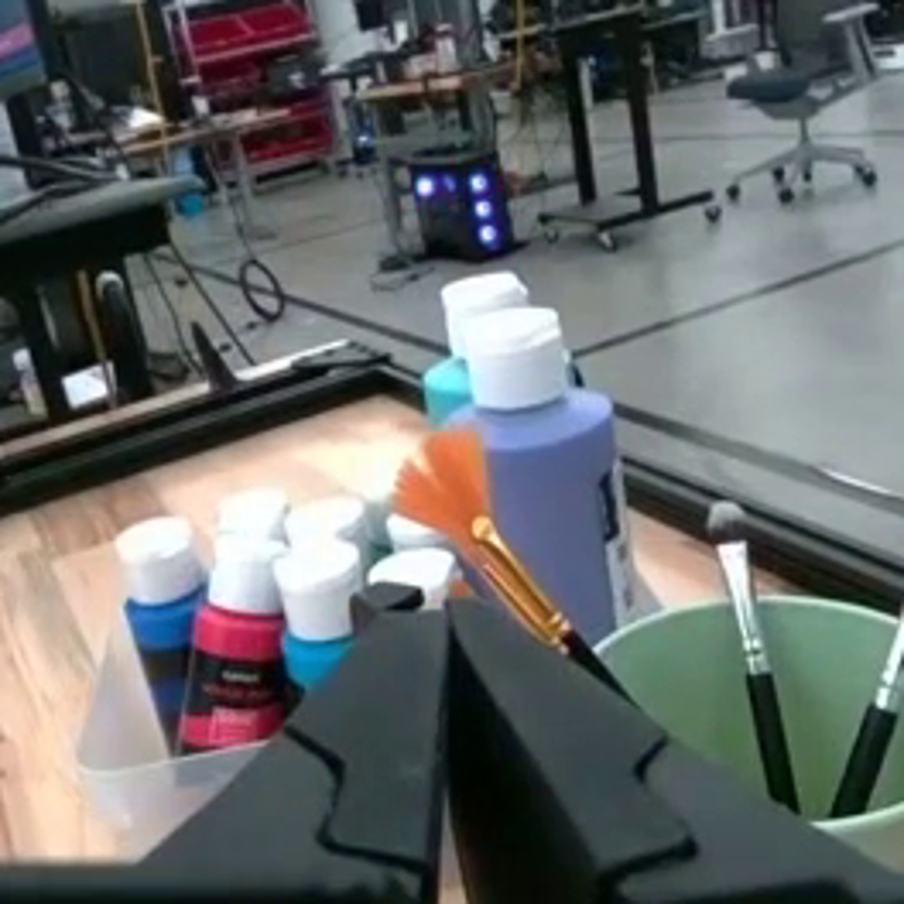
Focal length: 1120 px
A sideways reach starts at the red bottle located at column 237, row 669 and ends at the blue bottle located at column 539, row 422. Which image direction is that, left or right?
right

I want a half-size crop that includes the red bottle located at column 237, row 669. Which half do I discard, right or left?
right

